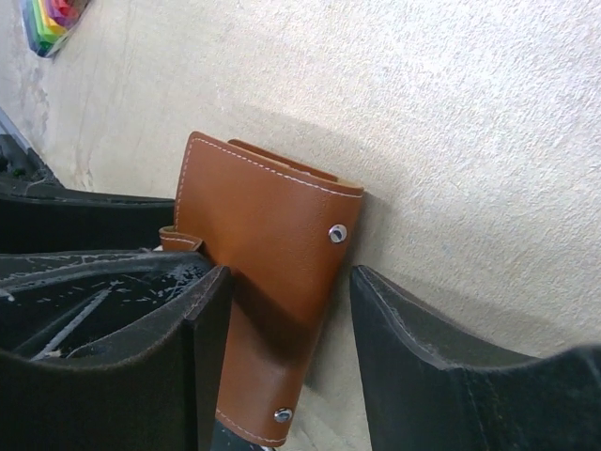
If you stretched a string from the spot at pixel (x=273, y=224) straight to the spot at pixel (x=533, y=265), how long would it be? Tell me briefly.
Somewhere around 8.0 centimeters.

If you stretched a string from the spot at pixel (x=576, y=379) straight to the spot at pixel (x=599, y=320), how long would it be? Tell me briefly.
Somewhere around 8.5 centimeters.

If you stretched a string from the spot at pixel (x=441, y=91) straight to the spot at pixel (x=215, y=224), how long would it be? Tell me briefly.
Somewhere around 9.1 centimeters.

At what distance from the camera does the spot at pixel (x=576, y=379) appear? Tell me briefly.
3.6 centimeters.

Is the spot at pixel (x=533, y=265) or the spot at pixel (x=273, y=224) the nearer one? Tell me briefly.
Pretty sure it's the spot at pixel (x=533, y=265).

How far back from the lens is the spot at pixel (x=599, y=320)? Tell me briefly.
Maybe 10.3 centimeters.

